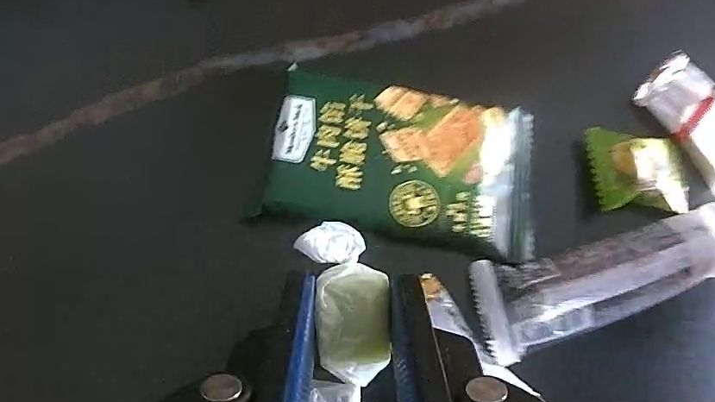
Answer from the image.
Q1. Along the viewing direction, how far away is the small lime-green sachet?
A1. about 16.4 cm

Q2. Along the viewing direction, how far away is the dark green cracker bag?
A2. about 16.0 cm

Q3. Let me know whether the dark green cracker bag exceeds 3 cm in width. Yes or no?
A3. yes

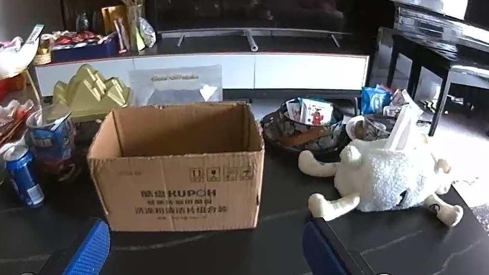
Q4. Along the viewing direction, how far away is the open brown cardboard box?
A4. about 37.5 cm

Q5. Let me know whether the open brown cardboard box exceeds 30 cm in width. Yes or no?
A5. no

